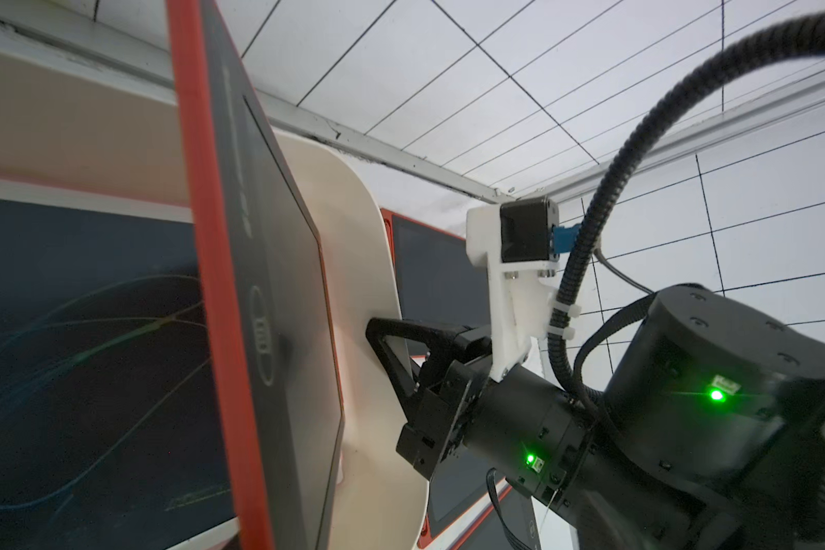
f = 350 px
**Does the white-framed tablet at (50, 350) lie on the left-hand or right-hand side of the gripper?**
left

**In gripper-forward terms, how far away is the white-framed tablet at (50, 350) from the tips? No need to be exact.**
around 0.07 m

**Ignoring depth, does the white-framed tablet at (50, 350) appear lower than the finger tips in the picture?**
no

